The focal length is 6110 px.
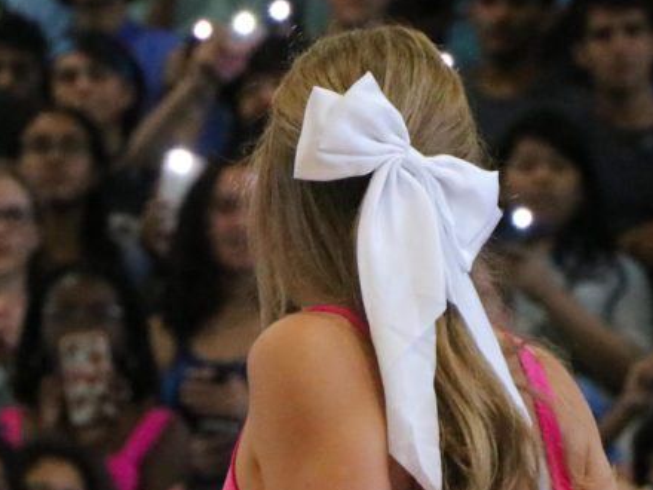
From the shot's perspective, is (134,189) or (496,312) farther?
(134,189)

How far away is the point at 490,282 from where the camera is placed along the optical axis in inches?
230

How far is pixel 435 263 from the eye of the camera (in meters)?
5.41

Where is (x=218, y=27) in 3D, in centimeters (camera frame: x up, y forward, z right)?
(53, 1492, -26)

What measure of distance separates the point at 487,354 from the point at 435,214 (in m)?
0.14

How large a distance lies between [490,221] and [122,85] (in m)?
9.10

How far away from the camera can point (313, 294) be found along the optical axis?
5.52m

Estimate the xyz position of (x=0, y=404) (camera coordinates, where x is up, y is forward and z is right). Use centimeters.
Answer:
(-34, 1300, -69)

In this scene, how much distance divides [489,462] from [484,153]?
0.58 metres

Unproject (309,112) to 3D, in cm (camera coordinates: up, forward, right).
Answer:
(12, 542, -2)

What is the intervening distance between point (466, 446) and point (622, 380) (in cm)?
765

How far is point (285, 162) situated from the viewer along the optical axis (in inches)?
216

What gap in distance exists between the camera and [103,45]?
48.6 ft

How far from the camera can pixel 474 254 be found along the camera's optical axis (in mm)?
5565

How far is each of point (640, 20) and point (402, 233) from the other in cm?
883

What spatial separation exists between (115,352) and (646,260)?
1.80 m

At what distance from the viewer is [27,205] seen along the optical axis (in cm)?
1338

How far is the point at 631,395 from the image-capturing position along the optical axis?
12.3 m

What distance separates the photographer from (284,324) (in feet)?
17.8

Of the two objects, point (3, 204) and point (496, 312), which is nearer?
point (496, 312)
